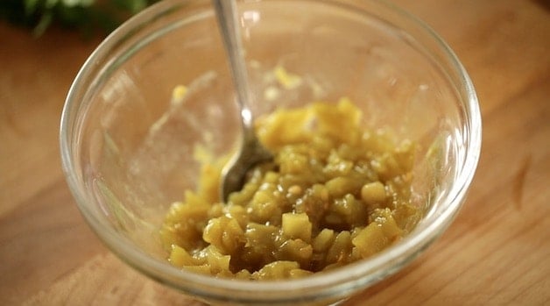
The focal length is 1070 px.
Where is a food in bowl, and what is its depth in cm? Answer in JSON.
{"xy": [299, 200], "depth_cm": 32.4}
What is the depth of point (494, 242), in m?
0.33
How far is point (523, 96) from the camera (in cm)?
37.2
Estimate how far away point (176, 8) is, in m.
0.36
